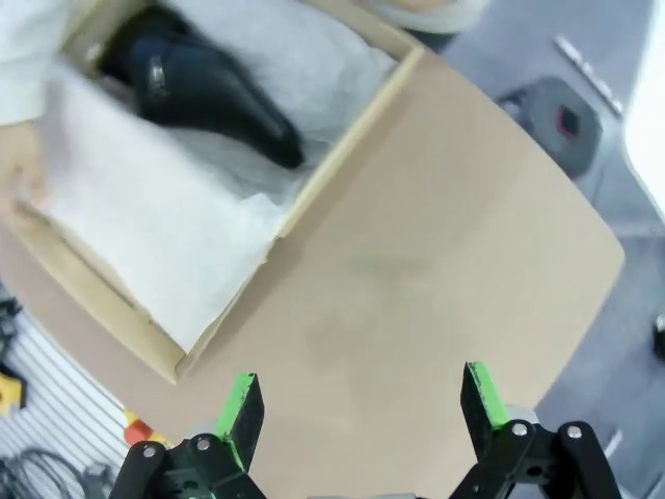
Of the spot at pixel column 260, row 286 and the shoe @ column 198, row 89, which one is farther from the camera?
It's the spot at pixel column 260, row 286.
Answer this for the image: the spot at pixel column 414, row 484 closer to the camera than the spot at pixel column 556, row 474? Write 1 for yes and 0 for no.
0
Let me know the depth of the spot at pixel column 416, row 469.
About 17.1in from the camera.
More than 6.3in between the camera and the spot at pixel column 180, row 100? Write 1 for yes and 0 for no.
1
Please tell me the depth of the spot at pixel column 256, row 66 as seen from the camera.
12.7in, roughly.
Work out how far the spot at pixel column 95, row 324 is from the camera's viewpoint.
Roughly 16.1in from the viewpoint.
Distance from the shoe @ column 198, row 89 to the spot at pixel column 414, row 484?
Best guess: 21.0in.
